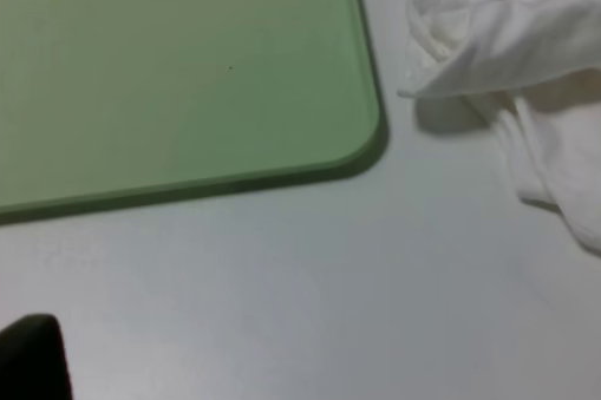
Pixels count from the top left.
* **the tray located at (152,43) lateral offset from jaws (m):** left 0.099
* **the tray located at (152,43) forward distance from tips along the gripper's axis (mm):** 279
